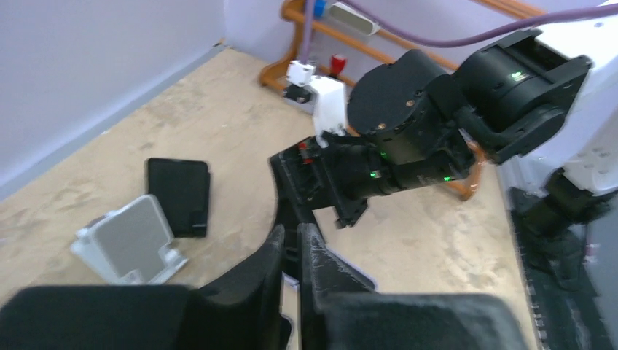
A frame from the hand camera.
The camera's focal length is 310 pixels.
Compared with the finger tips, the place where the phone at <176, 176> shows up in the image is higher.
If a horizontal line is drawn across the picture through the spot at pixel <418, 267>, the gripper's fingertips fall above it.
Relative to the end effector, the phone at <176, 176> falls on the left.
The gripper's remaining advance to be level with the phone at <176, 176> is 16.1 cm.
